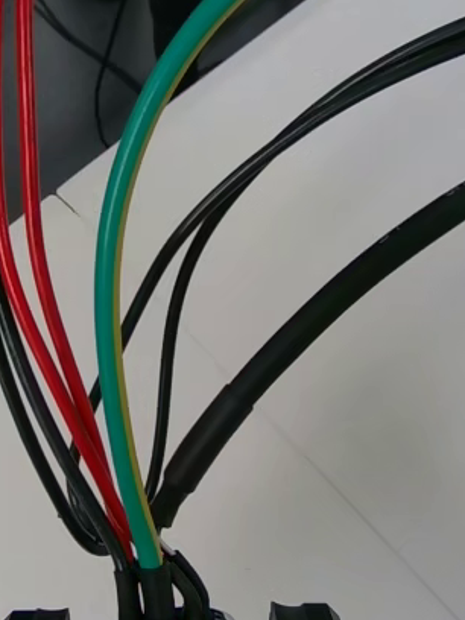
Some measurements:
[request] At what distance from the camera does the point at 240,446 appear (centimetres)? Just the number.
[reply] 26.9
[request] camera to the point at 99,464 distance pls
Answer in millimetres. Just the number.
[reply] 96
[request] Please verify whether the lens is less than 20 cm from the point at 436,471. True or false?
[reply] False.
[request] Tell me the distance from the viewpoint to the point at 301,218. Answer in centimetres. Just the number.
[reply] 31.2
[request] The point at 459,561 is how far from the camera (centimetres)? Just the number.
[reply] 26.1
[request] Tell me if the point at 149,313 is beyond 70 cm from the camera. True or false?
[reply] False.
